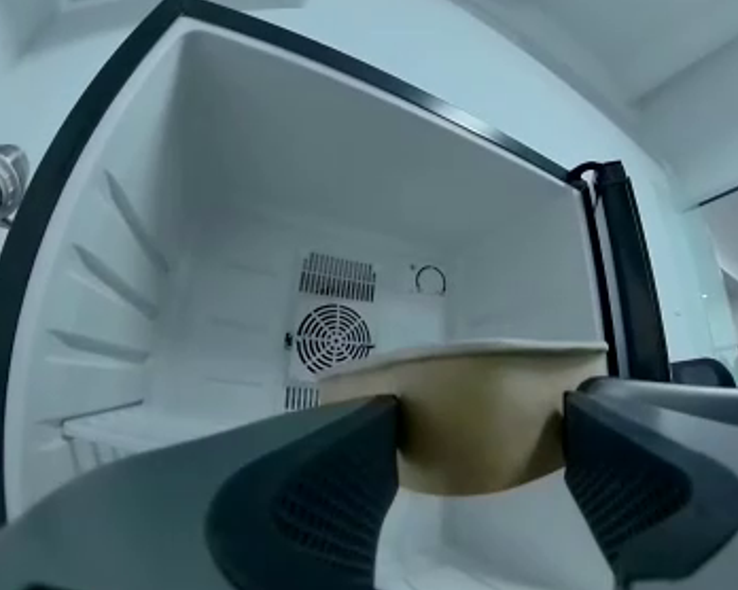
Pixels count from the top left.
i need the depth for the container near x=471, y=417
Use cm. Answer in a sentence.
The range from the camera to the container near x=471, y=417 is 8.6 centimeters.

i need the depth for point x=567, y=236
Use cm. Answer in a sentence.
The range from the camera to point x=567, y=236 is 27.7 centimeters.

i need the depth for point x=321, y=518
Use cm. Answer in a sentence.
The range from the camera to point x=321, y=518 is 6.7 centimeters.

